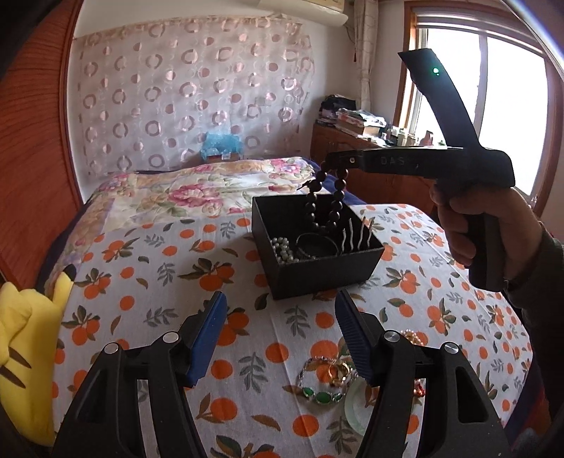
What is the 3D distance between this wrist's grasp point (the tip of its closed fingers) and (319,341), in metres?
0.095

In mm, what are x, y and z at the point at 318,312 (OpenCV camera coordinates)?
(39, 76, 218)

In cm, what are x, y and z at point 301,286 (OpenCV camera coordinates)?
(2.1, 4.8, 22.1)

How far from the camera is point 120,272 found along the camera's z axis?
0.729ft

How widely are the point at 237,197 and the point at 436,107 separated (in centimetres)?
95.8

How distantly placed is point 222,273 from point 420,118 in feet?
7.106

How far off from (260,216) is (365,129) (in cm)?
171.4

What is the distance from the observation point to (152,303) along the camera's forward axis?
199mm

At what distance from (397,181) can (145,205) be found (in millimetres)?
1558

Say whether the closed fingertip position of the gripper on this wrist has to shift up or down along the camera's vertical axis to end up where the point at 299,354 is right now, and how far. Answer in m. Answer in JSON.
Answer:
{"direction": "down", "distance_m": 0.070}

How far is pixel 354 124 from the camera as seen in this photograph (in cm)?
157.8

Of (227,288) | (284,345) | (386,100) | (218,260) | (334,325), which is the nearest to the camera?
(284,345)

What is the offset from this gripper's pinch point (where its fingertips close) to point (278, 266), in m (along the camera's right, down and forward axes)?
(-0.003, -0.011, 0.061)

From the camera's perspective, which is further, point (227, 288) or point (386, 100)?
point (386, 100)

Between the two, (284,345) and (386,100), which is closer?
(284,345)

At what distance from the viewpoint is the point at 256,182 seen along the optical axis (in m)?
1.176

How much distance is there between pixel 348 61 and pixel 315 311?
2.594m

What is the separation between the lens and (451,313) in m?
0.219

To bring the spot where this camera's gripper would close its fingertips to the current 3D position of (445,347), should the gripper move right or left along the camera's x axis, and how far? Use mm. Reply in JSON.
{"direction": "right", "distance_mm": 62}

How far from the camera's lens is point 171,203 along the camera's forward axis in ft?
2.991

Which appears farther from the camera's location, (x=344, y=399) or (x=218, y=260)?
(x=218, y=260)

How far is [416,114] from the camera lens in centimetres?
147.9

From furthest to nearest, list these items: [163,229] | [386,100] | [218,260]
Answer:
[386,100] → [163,229] → [218,260]

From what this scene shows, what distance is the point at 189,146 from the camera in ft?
5.636

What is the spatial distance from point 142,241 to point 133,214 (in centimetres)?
72.2

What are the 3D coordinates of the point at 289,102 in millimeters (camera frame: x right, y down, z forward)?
(74, -1328, 1793)

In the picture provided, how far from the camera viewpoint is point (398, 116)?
1.527 meters
